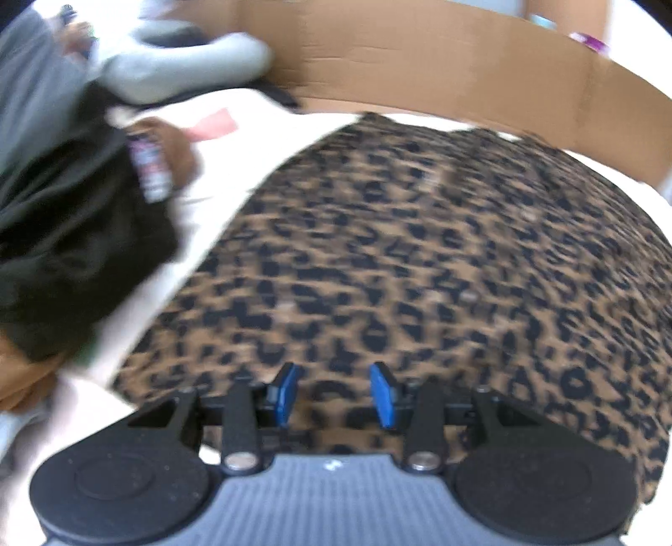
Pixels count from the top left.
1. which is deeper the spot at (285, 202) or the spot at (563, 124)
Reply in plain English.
Comparing how far the spot at (285, 202) and the spot at (563, 124) are from the camera, the farther is the spot at (563, 124).
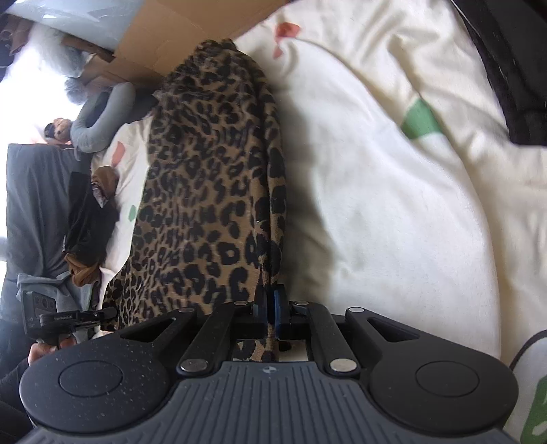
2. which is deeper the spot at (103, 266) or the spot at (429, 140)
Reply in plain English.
Comparing how far the spot at (103, 266) and the spot at (429, 140) are from the camera, the farther is the spot at (103, 266).
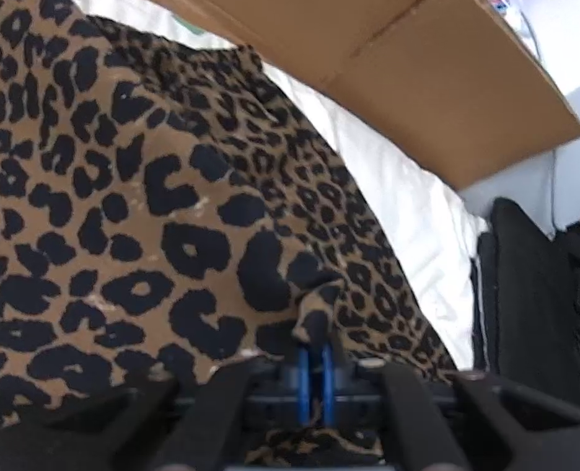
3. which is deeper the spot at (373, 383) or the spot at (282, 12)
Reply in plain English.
Comparing how far the spot at (373, 383) and the spot at (282, 12) are from the camera, the farther is the spot at (282, 12).
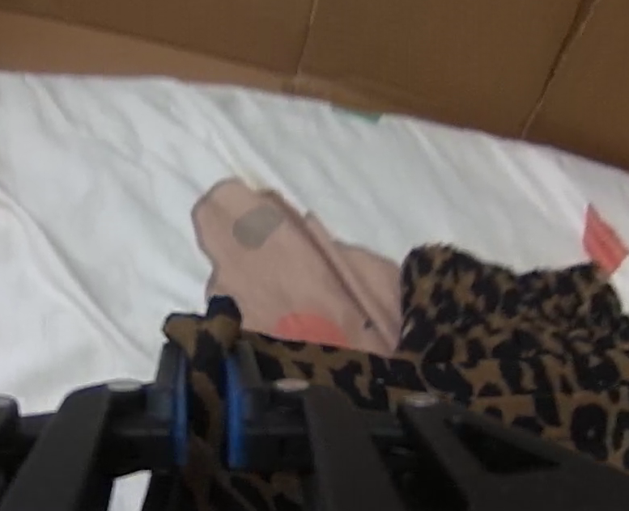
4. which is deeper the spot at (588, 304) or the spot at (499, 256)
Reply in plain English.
Comparing how far the spot at (588, 304) and the spot at (499, 256) are from the camera, the farther is the spot at (499, 256).
